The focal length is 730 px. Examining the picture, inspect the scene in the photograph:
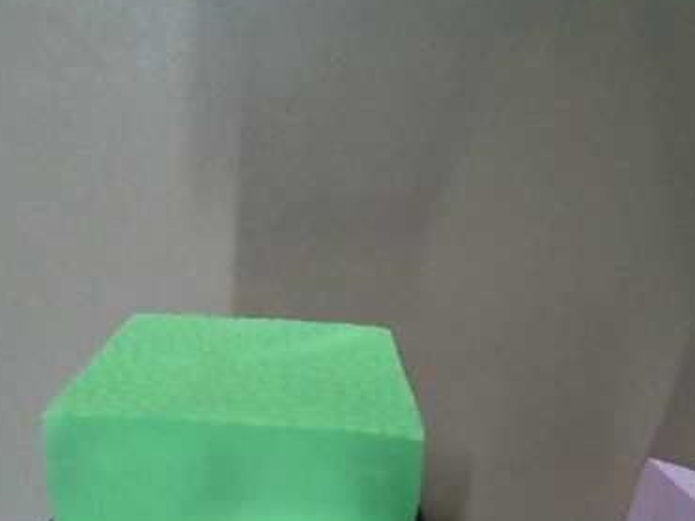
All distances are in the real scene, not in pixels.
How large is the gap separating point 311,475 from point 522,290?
15.8 cm

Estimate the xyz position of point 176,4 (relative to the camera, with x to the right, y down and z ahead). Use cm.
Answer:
(-5.6, -8.4, 23.2)

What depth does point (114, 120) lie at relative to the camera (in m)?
0.23

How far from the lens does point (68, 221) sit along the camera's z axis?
0.24 m

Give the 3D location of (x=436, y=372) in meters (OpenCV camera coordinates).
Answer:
(0.030, 0.039, 0.255)

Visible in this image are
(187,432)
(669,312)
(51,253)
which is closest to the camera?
(187,432)

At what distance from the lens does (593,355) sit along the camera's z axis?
0.850ft

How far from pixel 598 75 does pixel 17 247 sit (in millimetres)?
204

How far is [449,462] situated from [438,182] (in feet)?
0.32

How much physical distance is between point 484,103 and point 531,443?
120mm

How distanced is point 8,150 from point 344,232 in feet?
0.38

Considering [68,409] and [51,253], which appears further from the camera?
[51,253]

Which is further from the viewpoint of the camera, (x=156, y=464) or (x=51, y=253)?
(x=51, y=253)

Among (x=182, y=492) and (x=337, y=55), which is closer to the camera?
(x=182, y=492)

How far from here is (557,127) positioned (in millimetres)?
248

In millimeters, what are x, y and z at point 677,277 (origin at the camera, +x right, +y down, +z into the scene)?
(113, 6, 258)

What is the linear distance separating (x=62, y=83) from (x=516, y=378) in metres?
0.18

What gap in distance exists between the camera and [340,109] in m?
0.24

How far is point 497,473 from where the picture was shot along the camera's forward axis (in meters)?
0.26

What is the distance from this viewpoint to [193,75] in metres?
0.23

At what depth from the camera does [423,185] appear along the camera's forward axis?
0.25m

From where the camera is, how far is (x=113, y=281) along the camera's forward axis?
0.24m

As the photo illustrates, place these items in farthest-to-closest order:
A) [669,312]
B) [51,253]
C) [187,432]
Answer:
1. [669,312]
2. [51,253]
3. [187,432]
